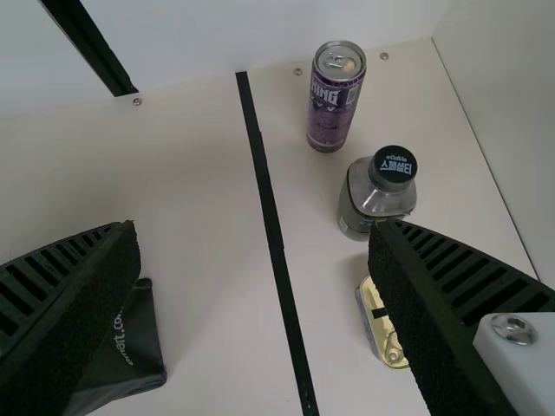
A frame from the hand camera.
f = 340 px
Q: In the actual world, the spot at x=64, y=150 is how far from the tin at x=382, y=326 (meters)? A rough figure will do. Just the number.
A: 0.50
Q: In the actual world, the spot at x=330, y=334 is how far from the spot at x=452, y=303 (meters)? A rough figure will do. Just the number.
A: 0.36
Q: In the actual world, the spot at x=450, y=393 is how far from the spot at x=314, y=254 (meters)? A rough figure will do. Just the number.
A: 0.38
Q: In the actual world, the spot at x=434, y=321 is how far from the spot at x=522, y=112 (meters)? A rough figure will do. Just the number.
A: 0.44
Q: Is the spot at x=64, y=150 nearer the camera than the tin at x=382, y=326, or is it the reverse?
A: tin at x=382, y=326
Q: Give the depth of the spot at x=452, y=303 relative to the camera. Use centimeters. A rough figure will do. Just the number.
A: 7
